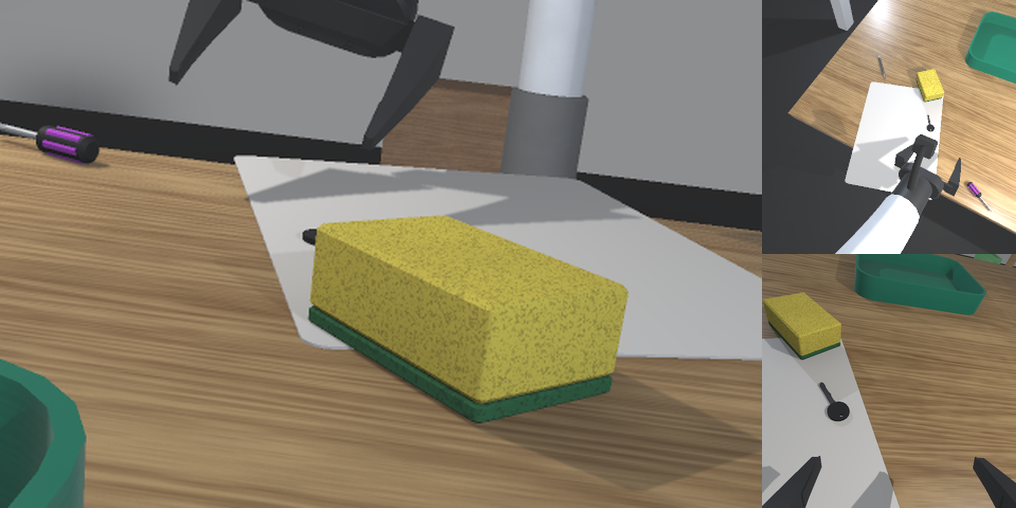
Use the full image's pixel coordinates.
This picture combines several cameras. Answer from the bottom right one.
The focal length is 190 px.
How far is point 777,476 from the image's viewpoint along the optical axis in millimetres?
153

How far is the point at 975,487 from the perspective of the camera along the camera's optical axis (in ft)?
0.616

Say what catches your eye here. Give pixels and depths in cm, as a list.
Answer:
- tray (917, 273): 57.7 cm
- sponge (803, 324): 23.8 cm
- key (835, 407): 20.8 cm

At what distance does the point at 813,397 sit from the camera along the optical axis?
0.213 meters

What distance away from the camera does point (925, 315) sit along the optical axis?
0.415 m

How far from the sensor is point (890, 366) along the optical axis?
11.01 inches

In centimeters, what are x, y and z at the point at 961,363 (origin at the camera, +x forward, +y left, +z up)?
(32.5, -11.7, 2.9)

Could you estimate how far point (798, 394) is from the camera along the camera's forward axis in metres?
0.212

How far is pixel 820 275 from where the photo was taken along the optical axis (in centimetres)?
43.7

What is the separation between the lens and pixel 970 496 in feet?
0.594

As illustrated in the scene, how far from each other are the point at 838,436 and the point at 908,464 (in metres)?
0.074

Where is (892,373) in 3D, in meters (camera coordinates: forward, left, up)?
(0.271, -0.004, 0.011)

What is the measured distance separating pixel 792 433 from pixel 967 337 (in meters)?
0.349
